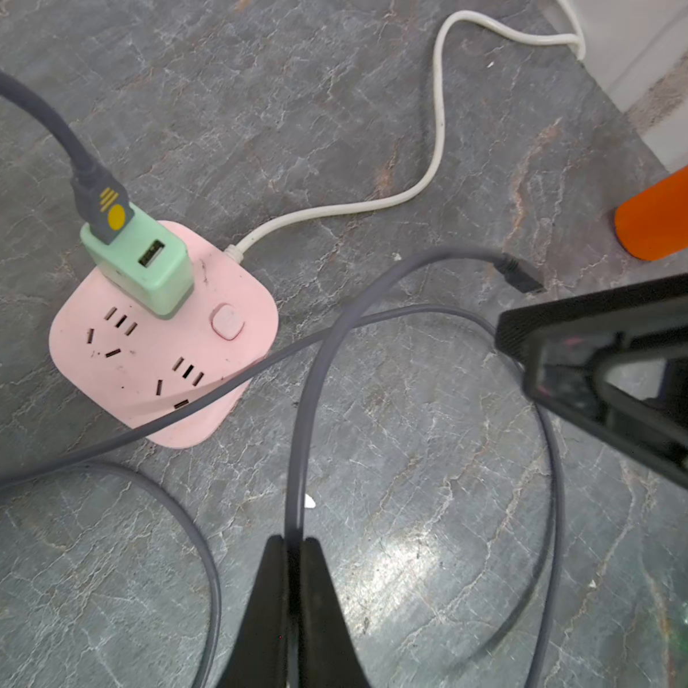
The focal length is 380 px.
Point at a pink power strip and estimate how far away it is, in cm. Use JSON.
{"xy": [141, 362], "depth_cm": 19.1}
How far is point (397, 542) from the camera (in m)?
0.227
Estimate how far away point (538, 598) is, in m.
0.235
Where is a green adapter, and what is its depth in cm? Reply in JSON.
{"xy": [141, 261], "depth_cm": 15.7}
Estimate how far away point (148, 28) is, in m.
0.270
